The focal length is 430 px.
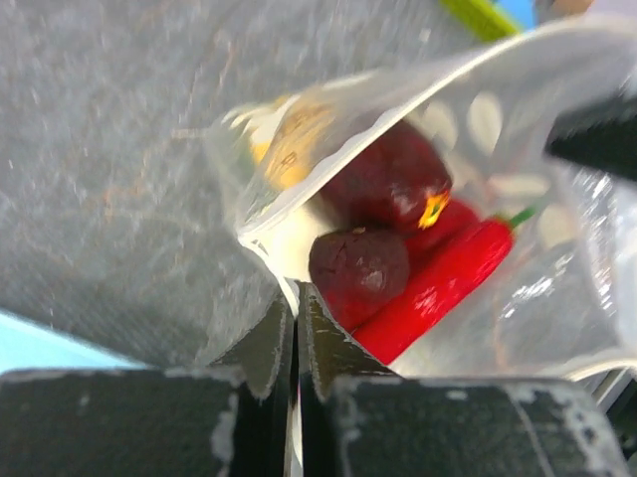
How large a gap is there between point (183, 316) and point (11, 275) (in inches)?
5.64

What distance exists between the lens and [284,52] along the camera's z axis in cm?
40.7

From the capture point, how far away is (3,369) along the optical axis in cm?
31.7

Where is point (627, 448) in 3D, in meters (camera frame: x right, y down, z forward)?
(0.248, 0.169, 0.351)

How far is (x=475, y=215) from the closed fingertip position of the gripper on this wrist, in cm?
12.9

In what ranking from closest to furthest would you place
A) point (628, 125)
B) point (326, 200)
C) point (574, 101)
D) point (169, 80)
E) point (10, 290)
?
point (628, 125) → point (574, 101) → point (326, 200) → point (10, 290) → point (169, 80)

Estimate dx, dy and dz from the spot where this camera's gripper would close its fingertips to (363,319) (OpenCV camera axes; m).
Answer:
(0.030, 0.022, 0.071)

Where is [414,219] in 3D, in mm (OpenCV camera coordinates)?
(49, -10, 221)

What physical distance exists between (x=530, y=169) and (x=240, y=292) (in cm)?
23.5

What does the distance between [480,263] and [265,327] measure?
0.498ft

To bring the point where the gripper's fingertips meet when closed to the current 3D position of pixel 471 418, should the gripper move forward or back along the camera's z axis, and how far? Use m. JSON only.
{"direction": "back", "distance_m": 0.117}

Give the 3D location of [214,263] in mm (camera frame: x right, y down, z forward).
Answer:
(-87, 21, 355)

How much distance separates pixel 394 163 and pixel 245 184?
18.4 centimetres

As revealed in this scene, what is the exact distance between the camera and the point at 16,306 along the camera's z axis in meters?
0.331

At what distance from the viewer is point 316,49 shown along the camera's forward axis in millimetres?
411

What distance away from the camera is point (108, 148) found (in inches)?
14.49

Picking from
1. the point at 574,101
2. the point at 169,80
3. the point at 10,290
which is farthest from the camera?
the point at 169,80

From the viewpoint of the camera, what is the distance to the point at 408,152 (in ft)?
0.720

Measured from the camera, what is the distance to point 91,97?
1.236 feet

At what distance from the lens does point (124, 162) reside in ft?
1.203

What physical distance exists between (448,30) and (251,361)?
0.441 metres

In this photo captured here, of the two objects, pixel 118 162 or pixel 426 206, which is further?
pixel 118 162

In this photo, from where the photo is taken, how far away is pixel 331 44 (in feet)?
1.358

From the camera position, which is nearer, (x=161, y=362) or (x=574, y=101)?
(x=574, y=101)

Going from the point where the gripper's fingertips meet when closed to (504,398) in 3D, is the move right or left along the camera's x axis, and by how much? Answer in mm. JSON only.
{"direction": "right", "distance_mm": 21}

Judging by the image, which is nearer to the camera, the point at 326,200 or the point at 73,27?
the point at 326,200

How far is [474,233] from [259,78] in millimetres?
264
